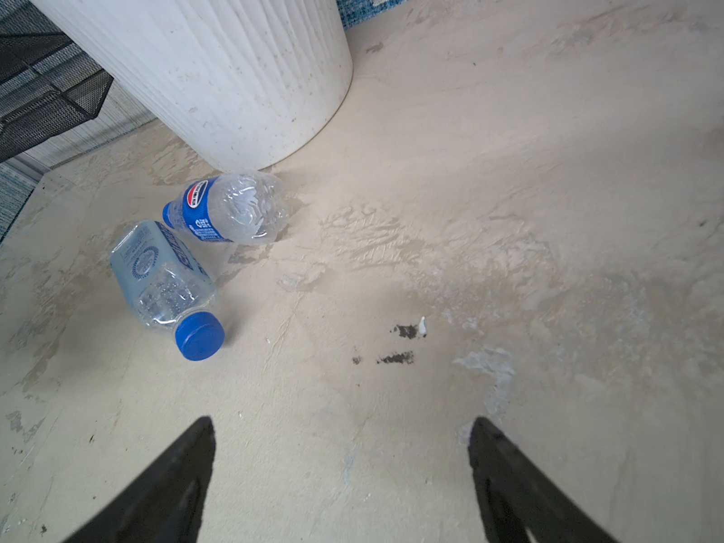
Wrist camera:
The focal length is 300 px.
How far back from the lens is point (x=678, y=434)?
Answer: 14.8 centimeters.
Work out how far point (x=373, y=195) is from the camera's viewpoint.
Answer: 26.6 centimeters.
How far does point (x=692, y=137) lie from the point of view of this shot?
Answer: 20.0 centimeters.
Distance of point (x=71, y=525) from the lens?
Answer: 22.8 centimeters.
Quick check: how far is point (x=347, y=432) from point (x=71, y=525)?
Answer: 24.1 centimeters.
